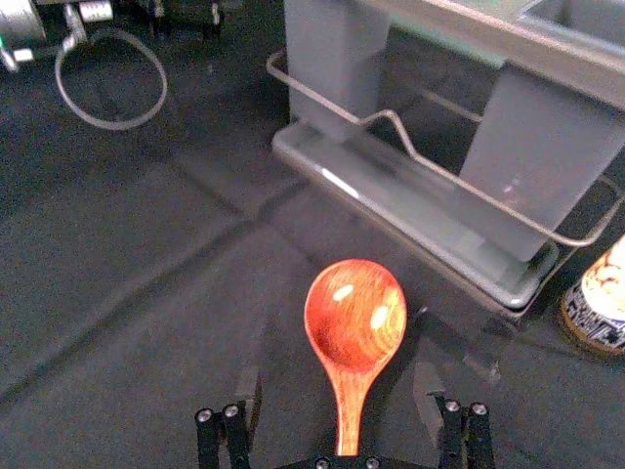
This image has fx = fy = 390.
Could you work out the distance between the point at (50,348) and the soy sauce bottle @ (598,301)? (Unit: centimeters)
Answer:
Roughly 33.6 cm.
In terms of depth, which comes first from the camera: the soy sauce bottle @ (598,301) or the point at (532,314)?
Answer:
Should be the soy sauce bottle @ (598,301).
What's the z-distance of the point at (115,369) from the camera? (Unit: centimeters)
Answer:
24.3 cm.
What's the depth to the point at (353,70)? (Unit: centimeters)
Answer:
Somewhere near 25.0 cm.
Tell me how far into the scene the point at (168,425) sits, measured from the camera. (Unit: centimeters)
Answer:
Its depth is about 22.6 cm.
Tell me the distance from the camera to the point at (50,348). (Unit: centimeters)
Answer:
Its depth is about 25.1 cm.
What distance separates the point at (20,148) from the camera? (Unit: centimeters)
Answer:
35.9 cm from the camera.
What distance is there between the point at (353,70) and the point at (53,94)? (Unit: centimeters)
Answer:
approx 34.2 cm
